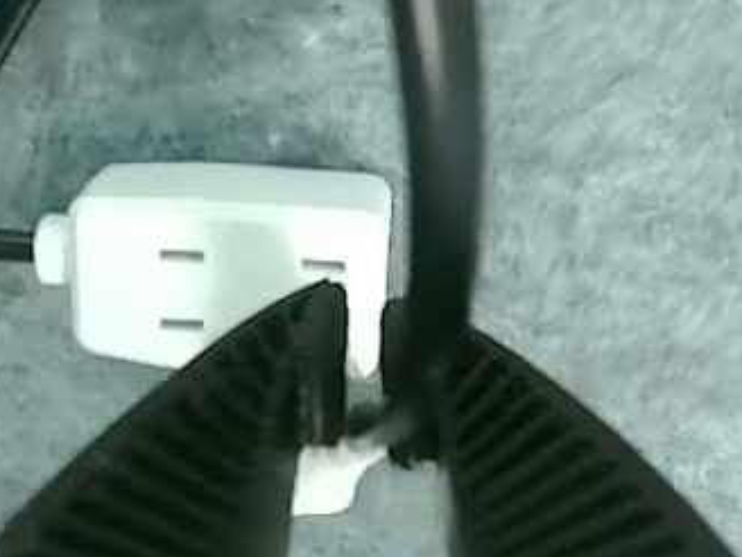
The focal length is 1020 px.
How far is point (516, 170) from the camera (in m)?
0.168
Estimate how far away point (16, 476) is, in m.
0.189
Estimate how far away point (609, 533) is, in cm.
8.8
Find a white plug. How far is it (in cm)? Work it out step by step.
Position in the image: (173, 252)
Endpoints: (34, 260), (389, 272)
Size in pixels = √((389 - 34)² + (272 - 260)²) = 355 px
Physical size ≈ 5.7 cm
Depth = focal length · physical size / size in pixels = 1020 · 5.7 / 355 = 16.4 cm
